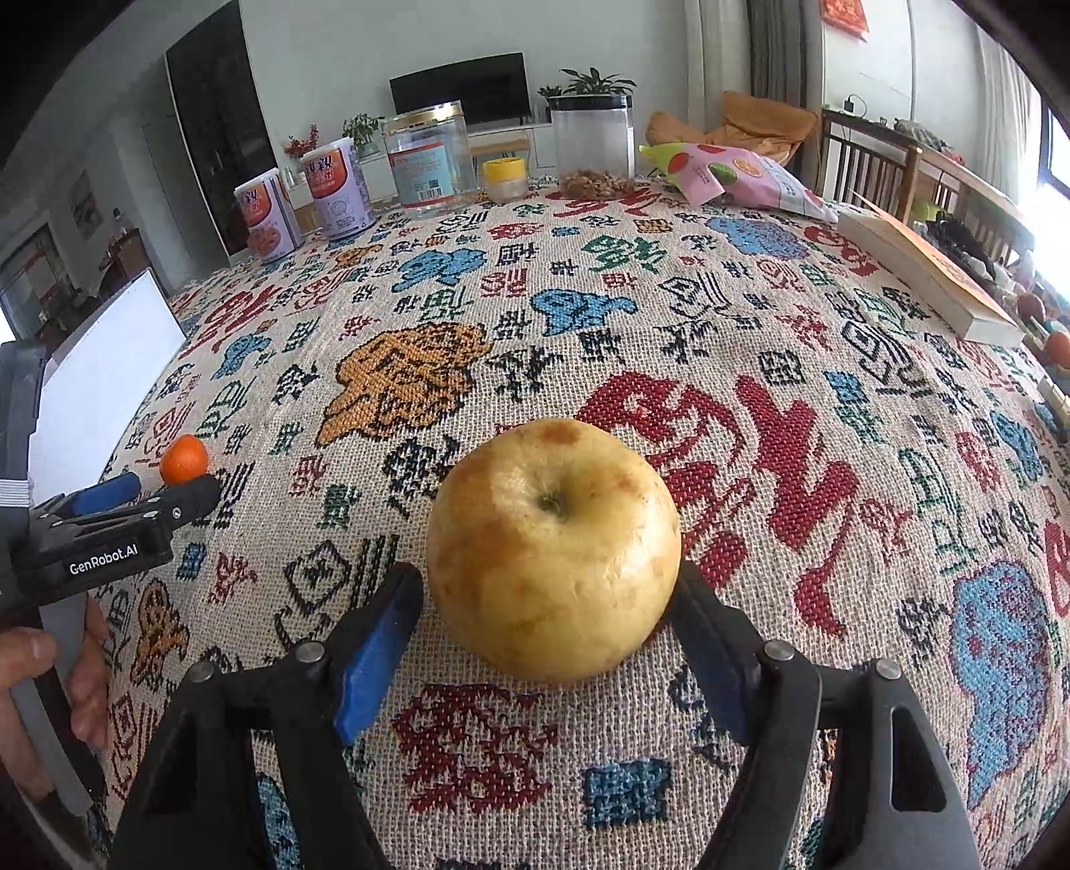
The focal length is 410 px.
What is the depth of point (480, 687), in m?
0.11
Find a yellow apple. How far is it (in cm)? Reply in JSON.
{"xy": [555, 530], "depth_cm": 8.6}
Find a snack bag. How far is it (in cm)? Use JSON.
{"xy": [703, 173], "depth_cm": 30.1}
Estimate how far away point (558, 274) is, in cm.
24.9
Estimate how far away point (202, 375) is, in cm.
24.8
